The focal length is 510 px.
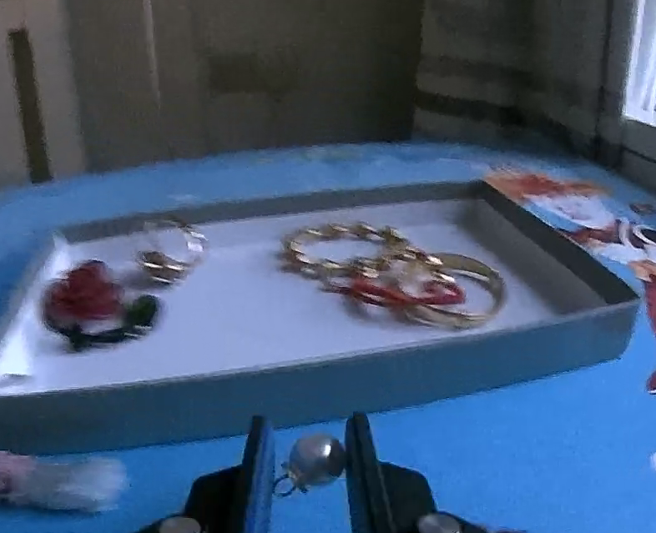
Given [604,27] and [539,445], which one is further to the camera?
[604,27]

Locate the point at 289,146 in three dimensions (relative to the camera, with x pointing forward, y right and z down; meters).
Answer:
(1.033, -0.078, -0.246)

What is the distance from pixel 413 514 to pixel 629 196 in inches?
18.95

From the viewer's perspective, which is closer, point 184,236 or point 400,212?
point 184,236

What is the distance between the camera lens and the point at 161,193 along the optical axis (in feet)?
1.474

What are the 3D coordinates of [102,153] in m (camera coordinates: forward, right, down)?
(0.941, -0.446, -0.232)

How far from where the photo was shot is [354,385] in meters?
0.185

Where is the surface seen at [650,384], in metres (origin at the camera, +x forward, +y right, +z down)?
(0.204, 0.153, 0.053)

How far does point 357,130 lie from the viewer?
1.050 metres

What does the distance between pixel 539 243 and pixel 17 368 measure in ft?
0.959

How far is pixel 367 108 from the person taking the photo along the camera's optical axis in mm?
1033

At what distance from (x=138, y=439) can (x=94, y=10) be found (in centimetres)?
93.8

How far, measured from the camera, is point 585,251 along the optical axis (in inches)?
9.99

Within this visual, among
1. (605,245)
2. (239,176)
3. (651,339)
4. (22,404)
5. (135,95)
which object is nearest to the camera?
(22,404)

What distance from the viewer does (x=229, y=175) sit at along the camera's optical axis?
48.8 cm

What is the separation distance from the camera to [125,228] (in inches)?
12.23

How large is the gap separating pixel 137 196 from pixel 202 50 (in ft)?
1.954

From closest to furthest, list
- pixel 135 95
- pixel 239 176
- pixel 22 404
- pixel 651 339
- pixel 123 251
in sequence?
pixel 22 404 < pixel 651 339 < pixel 123 251 < pixel 239 176 < pixel 135 95

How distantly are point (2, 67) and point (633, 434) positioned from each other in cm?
108.3

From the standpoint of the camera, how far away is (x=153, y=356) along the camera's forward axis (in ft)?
0.754

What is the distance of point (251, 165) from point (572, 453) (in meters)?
0.422

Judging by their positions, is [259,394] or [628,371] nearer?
[259,394]

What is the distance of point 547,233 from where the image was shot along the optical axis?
28.6 centimetres
